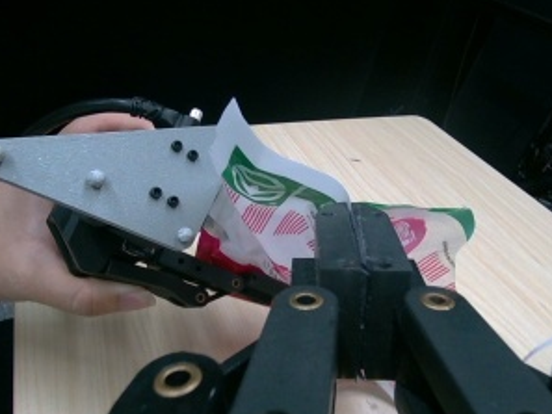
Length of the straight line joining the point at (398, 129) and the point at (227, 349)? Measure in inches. 18.6 inches
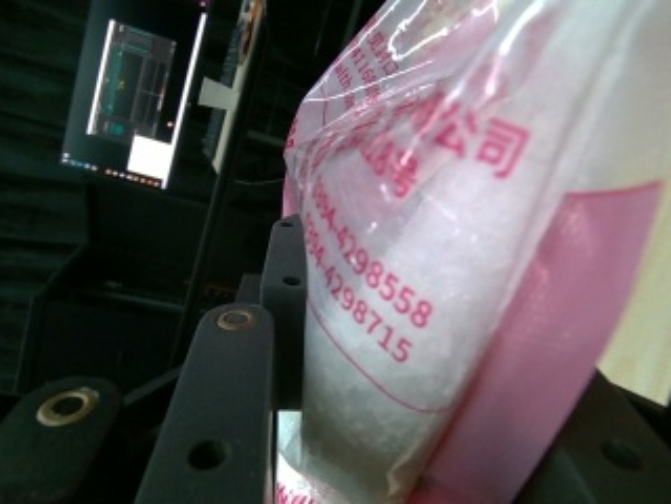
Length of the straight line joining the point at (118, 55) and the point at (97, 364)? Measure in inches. 40.2 inches
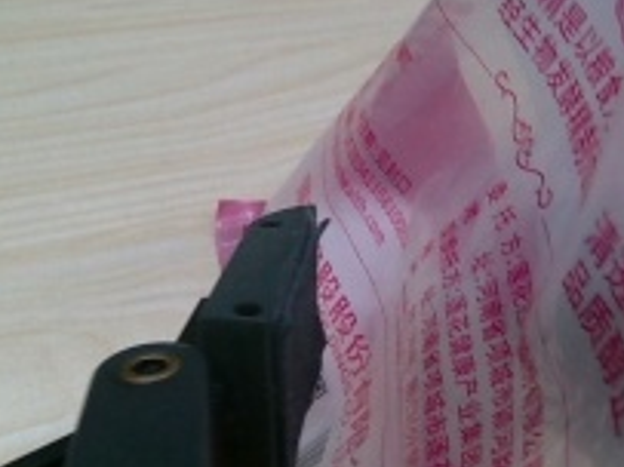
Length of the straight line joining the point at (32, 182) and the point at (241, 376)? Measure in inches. 6.7 inches
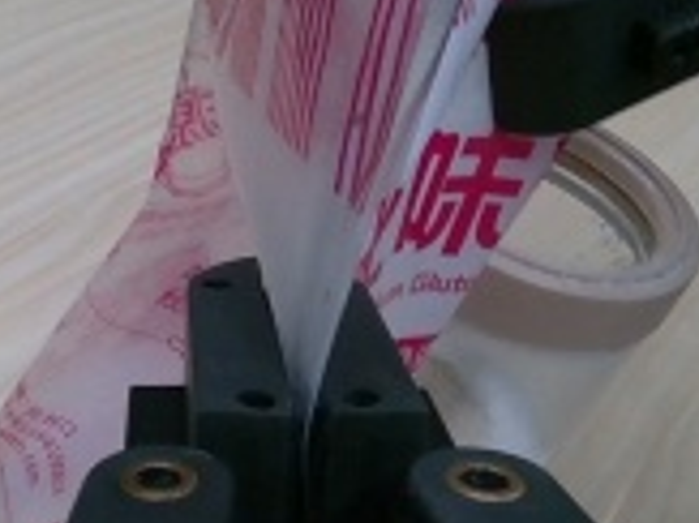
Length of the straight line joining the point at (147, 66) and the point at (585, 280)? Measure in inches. 9.8 inches
